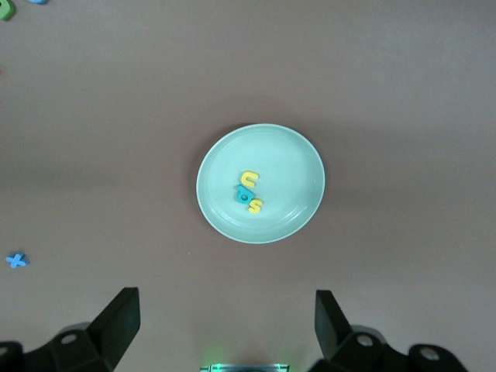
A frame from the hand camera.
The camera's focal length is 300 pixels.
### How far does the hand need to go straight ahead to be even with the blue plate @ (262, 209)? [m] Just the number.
0.334

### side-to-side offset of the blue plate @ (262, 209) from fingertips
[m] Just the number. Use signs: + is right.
+0.034

